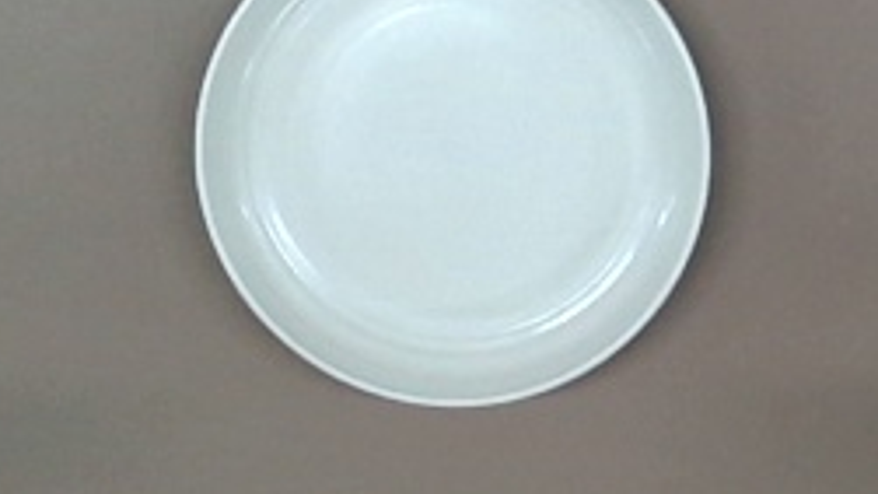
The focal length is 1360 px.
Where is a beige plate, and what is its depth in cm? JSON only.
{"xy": [452, 152], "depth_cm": 54.2}
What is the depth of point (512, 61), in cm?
53.6
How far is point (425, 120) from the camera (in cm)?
54.1
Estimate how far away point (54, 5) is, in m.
0.543
